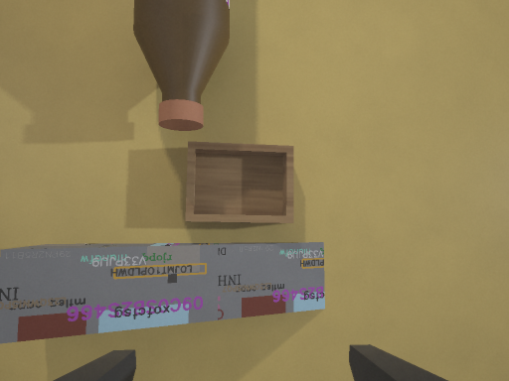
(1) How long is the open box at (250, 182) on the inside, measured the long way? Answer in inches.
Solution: 2.6in.
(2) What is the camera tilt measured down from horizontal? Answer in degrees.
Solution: 81°.
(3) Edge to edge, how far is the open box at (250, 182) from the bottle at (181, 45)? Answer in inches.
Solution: 0.3in.
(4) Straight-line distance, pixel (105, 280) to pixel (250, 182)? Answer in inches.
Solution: 4.7in.
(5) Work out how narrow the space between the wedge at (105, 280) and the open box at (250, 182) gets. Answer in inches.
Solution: 0.6in.
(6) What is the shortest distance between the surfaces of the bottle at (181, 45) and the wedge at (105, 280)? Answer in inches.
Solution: 3.2in.
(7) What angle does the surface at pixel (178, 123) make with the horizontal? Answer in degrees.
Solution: 89°.
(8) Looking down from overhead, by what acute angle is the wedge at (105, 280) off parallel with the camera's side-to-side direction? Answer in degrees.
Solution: 0°.
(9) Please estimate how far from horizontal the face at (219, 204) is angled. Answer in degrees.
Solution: 0°.
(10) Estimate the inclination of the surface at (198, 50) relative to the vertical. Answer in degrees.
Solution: 51°.
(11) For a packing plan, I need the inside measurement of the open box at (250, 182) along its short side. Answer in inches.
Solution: 1.8in.
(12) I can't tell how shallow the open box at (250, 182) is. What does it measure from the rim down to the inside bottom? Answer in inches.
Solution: 0.6in.
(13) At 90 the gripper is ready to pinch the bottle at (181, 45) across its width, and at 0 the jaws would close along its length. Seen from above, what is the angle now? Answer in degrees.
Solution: 89°.
